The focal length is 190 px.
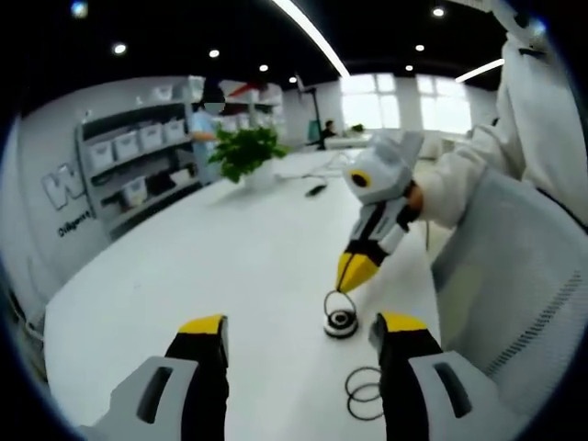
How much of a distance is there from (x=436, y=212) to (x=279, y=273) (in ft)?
0.898

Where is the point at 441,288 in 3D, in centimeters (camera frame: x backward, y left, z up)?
(-23.5, -22.3, -10.0)

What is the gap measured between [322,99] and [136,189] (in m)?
4.853

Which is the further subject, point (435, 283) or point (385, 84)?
point (385, 84)

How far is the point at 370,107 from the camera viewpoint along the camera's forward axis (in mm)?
4111

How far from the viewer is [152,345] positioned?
0.647ft

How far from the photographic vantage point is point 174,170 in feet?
7.641

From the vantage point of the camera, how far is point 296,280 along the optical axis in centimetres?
31.3

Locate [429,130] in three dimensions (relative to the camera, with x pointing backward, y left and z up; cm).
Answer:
(-370.0, -329.4, 239.5)

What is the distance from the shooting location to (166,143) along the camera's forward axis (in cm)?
165.1

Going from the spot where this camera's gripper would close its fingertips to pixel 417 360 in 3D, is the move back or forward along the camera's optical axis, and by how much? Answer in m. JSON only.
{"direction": "back", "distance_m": 0.062}

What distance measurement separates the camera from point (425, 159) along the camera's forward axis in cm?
407.4

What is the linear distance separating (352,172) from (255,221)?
14.78 inches

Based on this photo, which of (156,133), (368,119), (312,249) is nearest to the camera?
(312,249)

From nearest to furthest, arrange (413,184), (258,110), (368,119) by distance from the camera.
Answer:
(413,184), (258,110), (368,119)

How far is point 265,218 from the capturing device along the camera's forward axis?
1.853 ft

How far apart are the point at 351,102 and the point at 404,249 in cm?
522.2

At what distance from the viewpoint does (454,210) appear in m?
0.220

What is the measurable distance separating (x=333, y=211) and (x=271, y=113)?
4050 millimetres

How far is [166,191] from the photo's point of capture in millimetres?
1840

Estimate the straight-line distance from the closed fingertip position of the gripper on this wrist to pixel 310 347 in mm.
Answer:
123

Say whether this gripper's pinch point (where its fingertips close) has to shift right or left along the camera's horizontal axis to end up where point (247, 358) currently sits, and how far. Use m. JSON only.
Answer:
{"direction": "left", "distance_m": 0.066}

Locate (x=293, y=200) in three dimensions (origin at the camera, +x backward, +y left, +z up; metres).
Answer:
(-0.658, 0.018, 0.081)

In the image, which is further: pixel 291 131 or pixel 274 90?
pixel 291 131

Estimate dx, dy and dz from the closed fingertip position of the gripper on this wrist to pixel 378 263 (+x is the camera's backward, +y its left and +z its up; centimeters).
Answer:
(-8.6, -8.4, 1.6)

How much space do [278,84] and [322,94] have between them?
4.023 ft

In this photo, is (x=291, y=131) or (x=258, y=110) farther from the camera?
(x=291, y=131)
